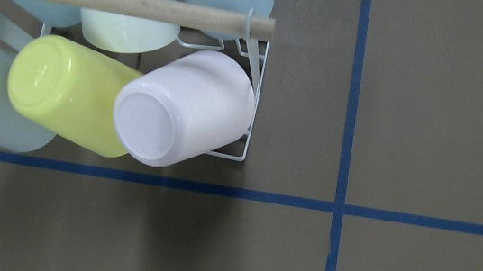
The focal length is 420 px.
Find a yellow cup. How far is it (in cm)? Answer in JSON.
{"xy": [66, 85], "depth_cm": 25.6}
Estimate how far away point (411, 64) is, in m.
0.416
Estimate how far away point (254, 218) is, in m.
0.401
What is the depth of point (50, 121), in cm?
26.6
